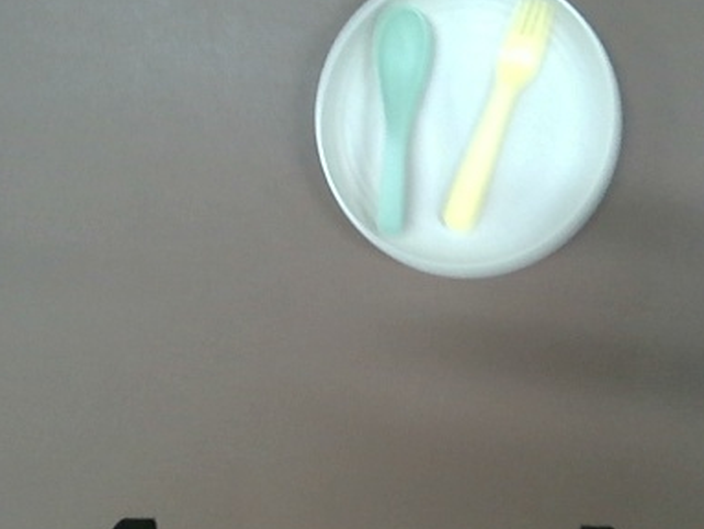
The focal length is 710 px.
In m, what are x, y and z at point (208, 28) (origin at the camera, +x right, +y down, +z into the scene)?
(-0.096, -0.161, 0.503)

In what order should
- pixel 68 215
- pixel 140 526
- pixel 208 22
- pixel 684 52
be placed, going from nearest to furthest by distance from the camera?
1. pixel 140 526
2. pixel 684 52
3. pixel 208 22
4. pixel 68 215

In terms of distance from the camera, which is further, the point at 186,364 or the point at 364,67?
the point at 186,364

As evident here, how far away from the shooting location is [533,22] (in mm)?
464

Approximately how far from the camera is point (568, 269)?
0.501m

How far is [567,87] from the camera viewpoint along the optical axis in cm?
47.3

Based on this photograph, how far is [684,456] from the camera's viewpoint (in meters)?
0.513

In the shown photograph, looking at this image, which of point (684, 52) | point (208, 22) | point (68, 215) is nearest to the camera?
point (684, 52)

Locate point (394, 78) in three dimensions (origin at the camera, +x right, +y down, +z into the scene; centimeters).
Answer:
(2.9, -12.3, 47.7)

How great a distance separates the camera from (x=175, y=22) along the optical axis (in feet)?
1.658

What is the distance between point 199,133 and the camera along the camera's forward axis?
518mm

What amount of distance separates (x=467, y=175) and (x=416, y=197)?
39 millimetres

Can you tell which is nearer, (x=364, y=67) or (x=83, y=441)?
(x=364, y=67)

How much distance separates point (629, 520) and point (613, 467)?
0.048 metres

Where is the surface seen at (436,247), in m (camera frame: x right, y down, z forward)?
(0.061, -0.012, 0.505)

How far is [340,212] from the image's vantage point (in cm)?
51.6

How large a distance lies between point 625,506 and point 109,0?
52.6cm

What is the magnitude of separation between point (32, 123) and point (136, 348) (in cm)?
17.7

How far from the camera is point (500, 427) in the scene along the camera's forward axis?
20.81 inches

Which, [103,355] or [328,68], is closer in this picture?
[328,68]

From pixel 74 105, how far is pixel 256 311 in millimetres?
193

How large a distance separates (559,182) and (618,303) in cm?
9.9

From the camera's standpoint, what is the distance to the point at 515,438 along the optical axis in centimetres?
52.8
